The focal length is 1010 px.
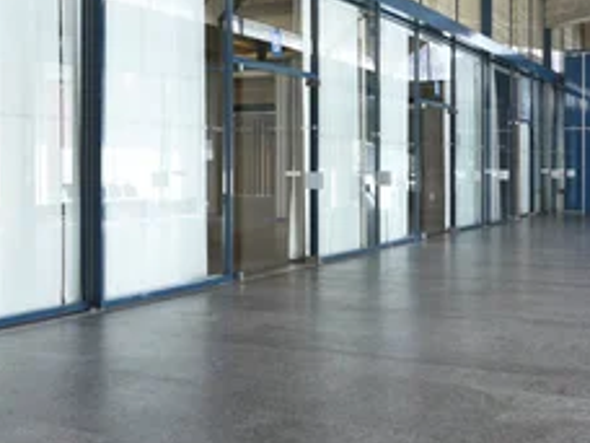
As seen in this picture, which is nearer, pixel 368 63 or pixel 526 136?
pixel 368 63

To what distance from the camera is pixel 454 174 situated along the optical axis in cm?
2071

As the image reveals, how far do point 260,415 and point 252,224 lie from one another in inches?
675

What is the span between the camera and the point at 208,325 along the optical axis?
805cm

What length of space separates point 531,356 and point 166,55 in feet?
15.3

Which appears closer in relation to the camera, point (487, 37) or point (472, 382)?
point (472, 382)

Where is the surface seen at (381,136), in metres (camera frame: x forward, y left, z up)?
(16.02, -1.30, 1.33)

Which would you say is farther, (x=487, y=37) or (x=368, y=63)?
(x=487, y=37)

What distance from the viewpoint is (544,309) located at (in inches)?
372

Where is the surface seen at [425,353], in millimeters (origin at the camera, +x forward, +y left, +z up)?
(7027, -845, -872)

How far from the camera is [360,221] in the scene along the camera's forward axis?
15.3m

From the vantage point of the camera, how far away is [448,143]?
20.1 meters

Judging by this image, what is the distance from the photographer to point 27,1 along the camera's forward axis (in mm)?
7841

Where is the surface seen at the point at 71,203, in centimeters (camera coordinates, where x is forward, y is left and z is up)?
(850, 191, 15)

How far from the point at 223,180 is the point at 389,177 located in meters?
5.10

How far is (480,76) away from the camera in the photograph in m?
22.3

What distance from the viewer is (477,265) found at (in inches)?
538

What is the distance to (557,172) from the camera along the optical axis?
30217 millimetres

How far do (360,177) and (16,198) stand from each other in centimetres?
801

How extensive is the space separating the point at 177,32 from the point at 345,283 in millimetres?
3318

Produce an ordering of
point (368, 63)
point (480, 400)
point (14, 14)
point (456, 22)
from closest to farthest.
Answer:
point (480, 400) < point (14, 14) < point (368, 63) < point (456, 22)

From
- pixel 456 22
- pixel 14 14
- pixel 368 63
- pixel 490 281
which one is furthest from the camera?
pixel 456 22

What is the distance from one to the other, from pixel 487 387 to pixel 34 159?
13.1 feet
